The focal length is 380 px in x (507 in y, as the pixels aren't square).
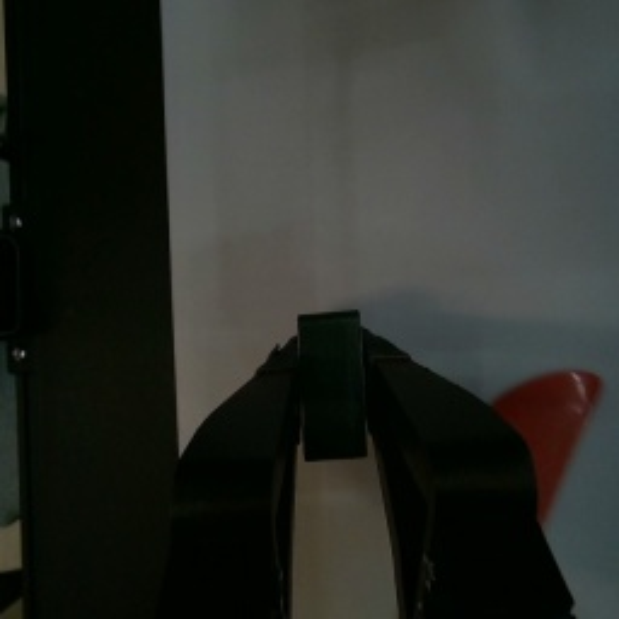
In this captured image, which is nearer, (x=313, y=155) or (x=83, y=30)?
(x=313, y=155)

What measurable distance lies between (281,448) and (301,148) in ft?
0.397

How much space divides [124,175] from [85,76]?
0.049 m

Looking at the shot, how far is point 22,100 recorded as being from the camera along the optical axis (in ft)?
0.702

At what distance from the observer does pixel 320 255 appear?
0.171 metres

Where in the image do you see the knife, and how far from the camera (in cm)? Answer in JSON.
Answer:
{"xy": [562, 412], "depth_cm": 14.6}

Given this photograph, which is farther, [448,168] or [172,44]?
[172,44]

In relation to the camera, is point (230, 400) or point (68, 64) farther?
point (68, 64)

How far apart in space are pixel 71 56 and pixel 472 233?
0.220 m

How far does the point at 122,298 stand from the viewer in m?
0.198

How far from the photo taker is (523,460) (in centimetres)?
7.2

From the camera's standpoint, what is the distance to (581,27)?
0.477 feet

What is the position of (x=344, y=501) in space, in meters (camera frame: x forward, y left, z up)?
(0.168, -0.015, -0.064)

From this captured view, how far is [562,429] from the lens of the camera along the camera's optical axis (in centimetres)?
14.6

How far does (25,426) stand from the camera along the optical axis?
21.5 cm

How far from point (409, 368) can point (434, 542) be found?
40 millimetres

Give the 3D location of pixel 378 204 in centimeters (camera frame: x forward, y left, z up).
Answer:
(16.5, -2.9, 3.5)

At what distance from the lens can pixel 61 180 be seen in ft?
0.682
